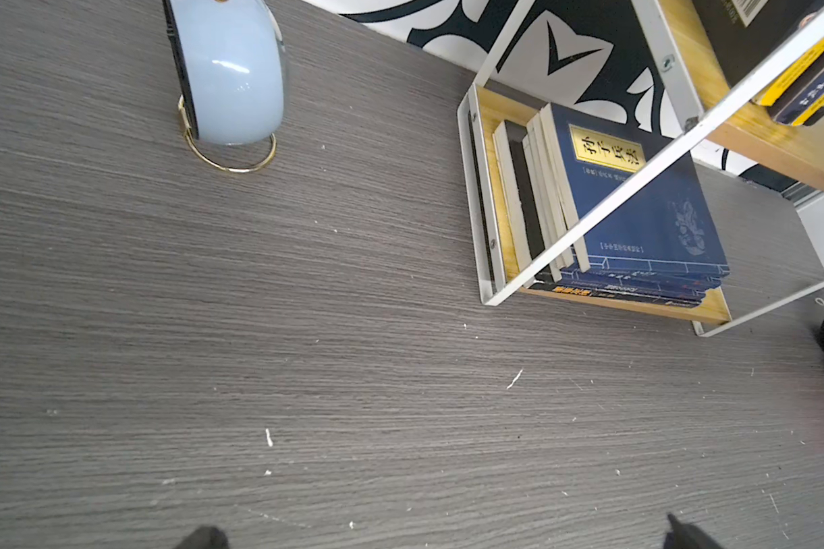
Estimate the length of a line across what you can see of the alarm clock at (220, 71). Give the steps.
True size ~ 5.7 cm
Edges: (179, 78), (285, 62)
Size in the image = sqrt((285 - 179)**2 + (78 - 62)**2) = 107 px
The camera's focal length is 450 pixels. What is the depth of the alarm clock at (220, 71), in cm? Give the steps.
Depth = focal length * true size / size in the image = 450 * 5.7 / 107 = 24.0 cm
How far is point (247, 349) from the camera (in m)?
0.275
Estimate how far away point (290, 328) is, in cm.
29.3
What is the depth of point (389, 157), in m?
0.394
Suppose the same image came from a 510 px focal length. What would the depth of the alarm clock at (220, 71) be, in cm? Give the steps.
Depth = focal length * true size / size in the image = 510 * 5.7 / 107 = 27.2 cm
